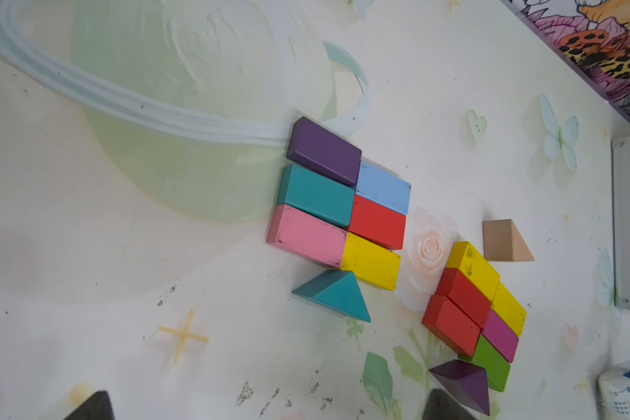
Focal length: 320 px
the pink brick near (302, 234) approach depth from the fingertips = 15 centimetres
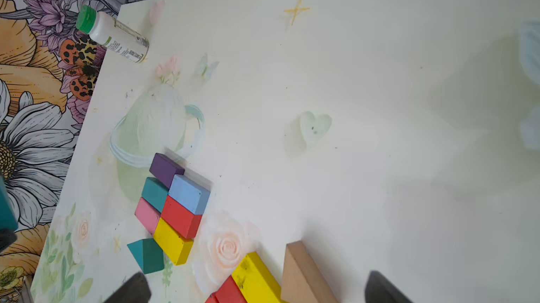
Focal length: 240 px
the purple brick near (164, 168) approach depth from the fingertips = 23 centimetres
